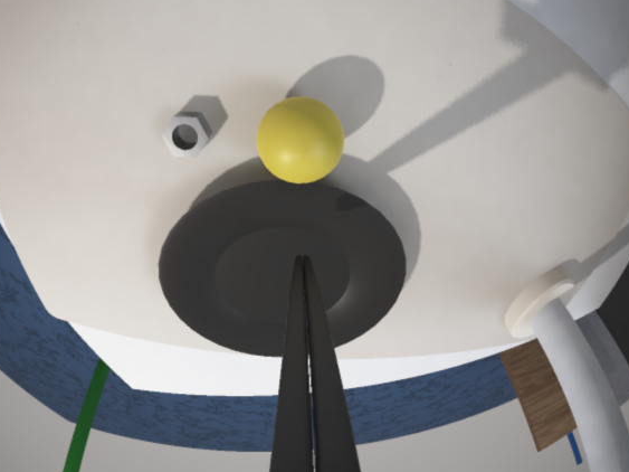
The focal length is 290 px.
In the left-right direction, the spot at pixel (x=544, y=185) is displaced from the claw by seven inches to the right.
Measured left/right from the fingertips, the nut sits two inches to the left.
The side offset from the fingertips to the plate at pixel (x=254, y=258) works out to one inch to the left.
